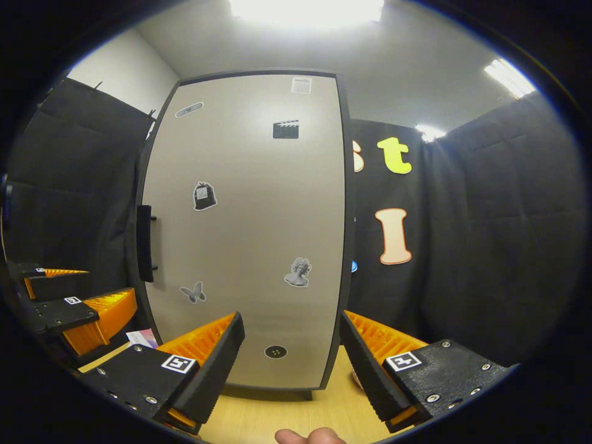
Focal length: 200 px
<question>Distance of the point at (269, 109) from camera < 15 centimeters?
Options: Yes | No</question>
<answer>No</answer>
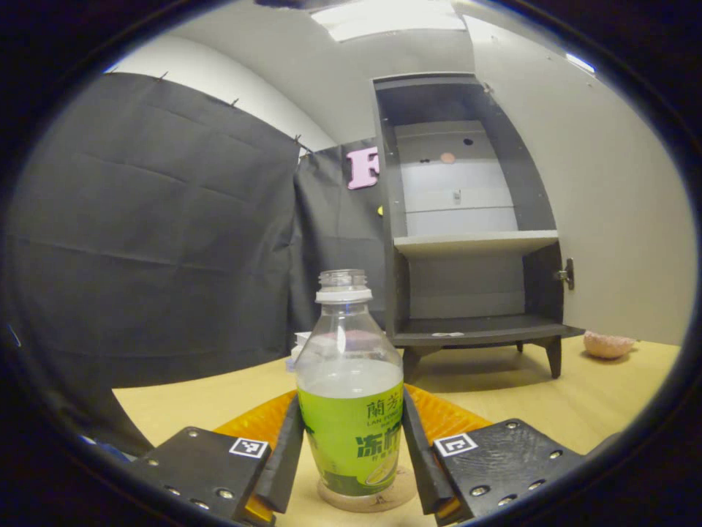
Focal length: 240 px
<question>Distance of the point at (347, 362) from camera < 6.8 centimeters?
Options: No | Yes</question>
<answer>No</answer>
